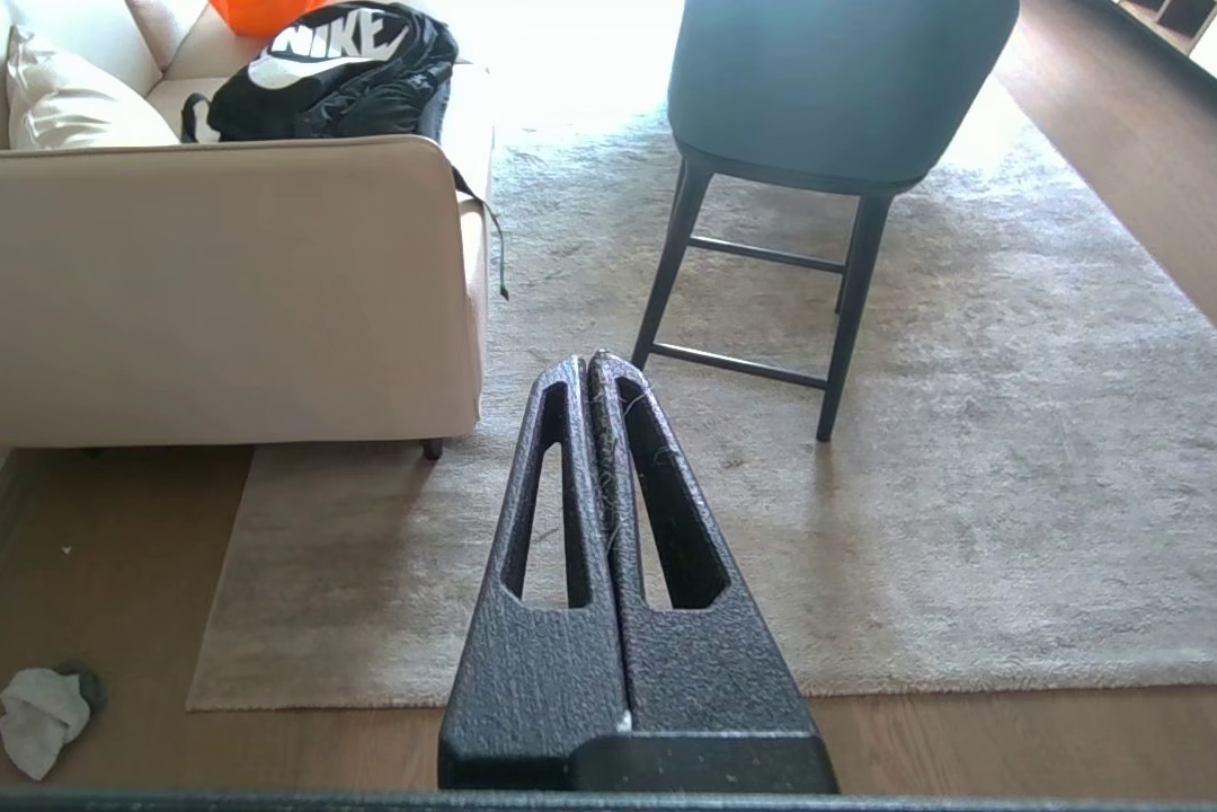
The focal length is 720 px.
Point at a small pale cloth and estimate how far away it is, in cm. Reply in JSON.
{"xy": [44, 720], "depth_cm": 101.8}
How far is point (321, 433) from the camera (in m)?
1.184
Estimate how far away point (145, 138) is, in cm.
101.0
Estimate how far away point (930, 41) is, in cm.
81.8
